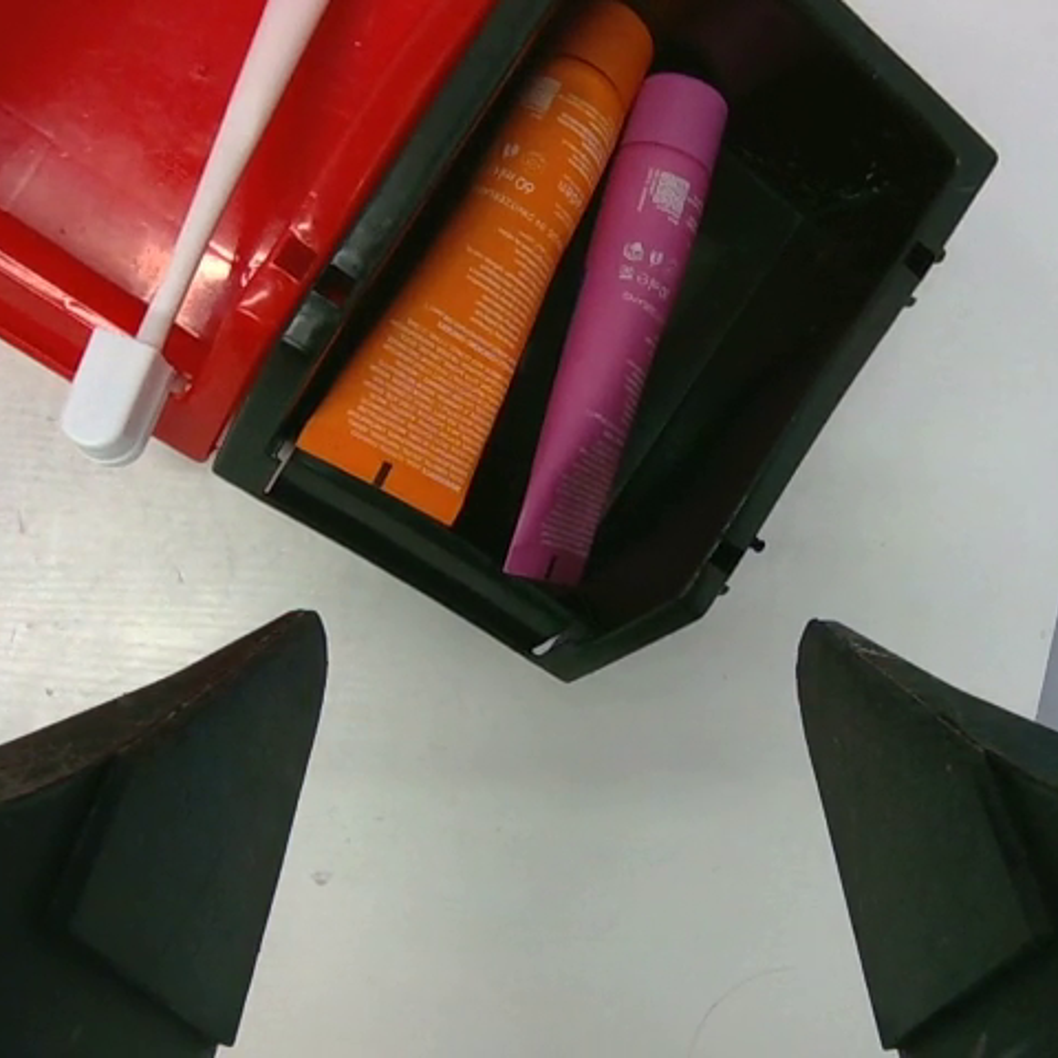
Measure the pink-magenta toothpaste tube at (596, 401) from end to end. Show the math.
True size ≈ 14.9 cm
Opposite edges: (545, 579), (689, 77)
Size in the image = √((689 − 545)² + (579 − 77)²) = 522 px
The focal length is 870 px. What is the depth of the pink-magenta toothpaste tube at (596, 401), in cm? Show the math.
Depth = focal length × true size / size in the image = 870 × 14.9 / 522 = 24.8 cm
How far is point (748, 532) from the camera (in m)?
0.216
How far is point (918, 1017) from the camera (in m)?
0.098
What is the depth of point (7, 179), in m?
0.230
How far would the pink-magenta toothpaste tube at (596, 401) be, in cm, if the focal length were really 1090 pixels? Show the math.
Depth = focal length × true size / size in the image = 1090 × 14.9 / 522 = 31.1 cm
